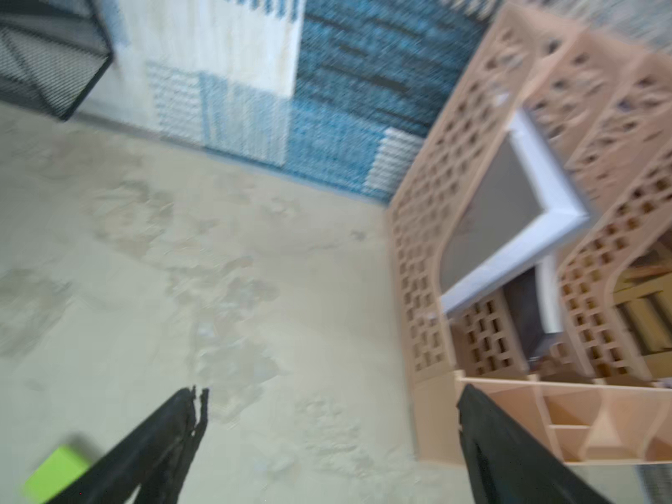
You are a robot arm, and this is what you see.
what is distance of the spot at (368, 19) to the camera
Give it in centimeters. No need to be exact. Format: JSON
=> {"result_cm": 32}
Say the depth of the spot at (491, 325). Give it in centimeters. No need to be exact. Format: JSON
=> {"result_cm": 33}
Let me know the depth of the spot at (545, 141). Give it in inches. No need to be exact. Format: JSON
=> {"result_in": 10}
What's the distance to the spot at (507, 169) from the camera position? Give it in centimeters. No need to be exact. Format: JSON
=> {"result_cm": 24}
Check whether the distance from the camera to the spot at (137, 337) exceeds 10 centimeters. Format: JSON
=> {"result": true}
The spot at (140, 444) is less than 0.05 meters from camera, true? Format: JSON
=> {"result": false}
